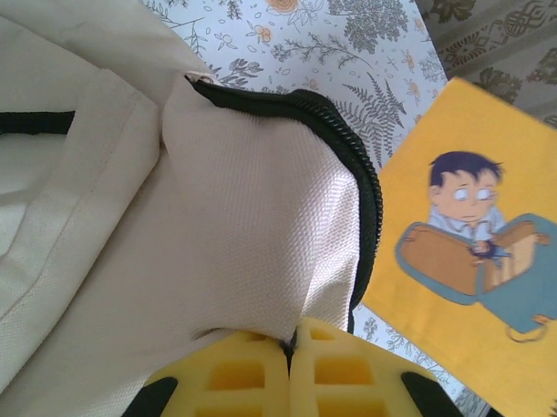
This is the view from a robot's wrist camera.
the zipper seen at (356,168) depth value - 0.085 m
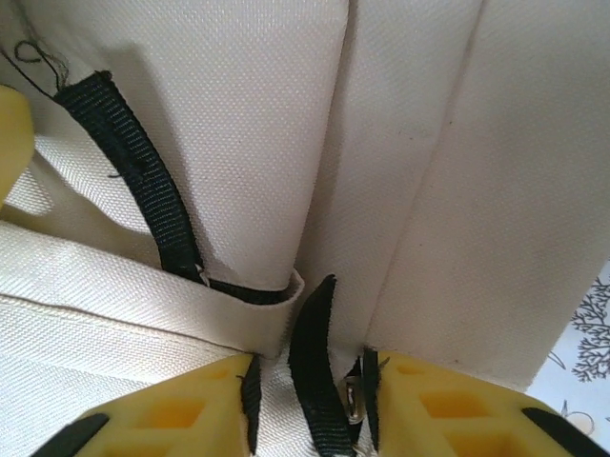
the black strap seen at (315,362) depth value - 0.093 m
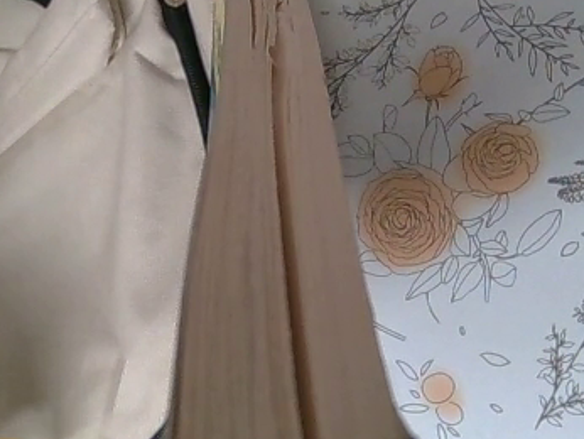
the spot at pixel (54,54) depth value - 0.303 m
